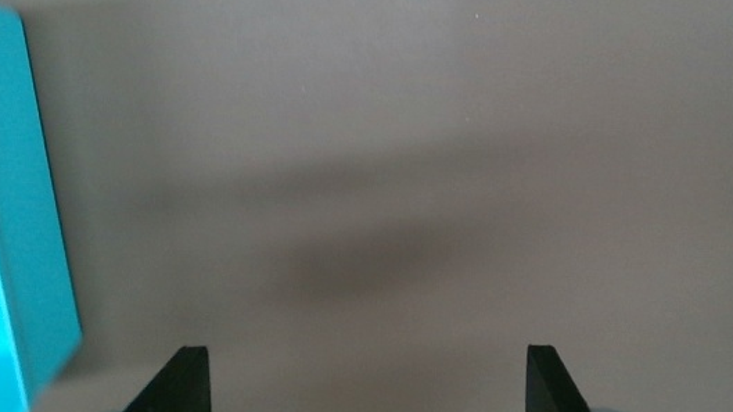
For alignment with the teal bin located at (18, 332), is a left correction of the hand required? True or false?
True
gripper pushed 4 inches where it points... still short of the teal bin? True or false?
True
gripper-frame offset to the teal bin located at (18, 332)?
Left: 10.1 inches, down: 3.2 inches, forward: 7.8 inches
